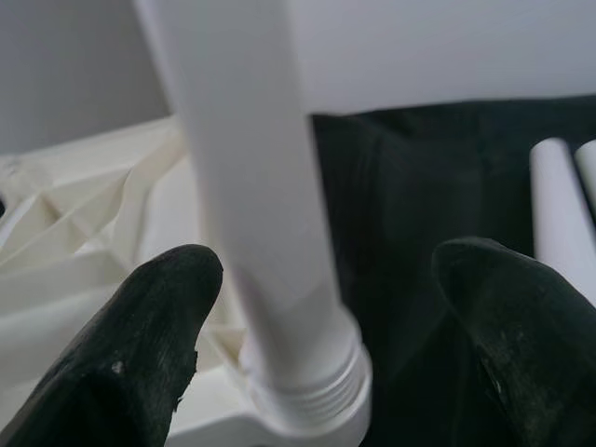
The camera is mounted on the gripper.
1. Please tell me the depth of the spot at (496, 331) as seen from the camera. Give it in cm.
7.4cm
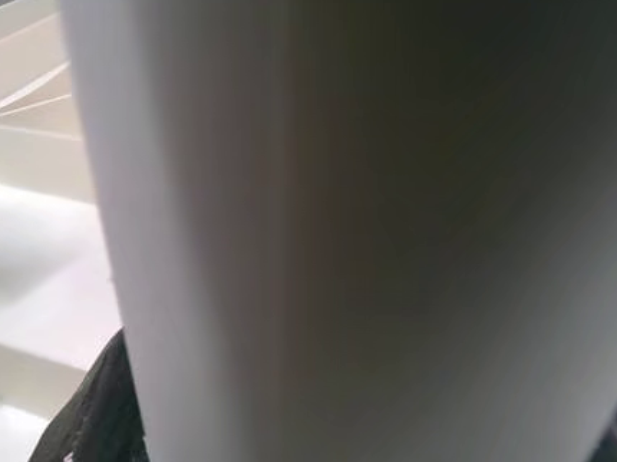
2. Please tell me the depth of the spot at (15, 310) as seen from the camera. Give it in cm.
21.4cm
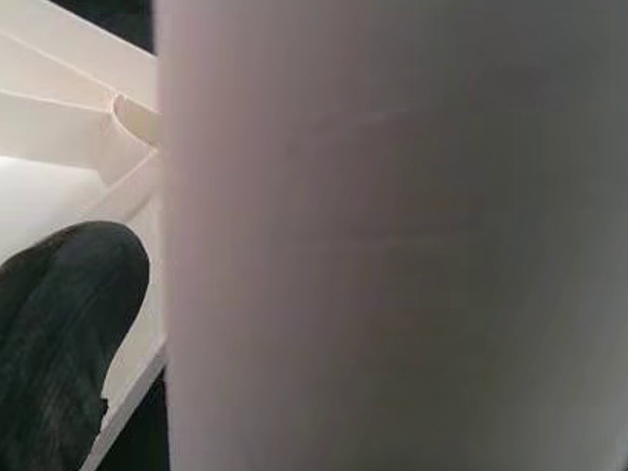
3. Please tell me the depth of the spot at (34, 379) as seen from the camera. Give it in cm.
6.2cm
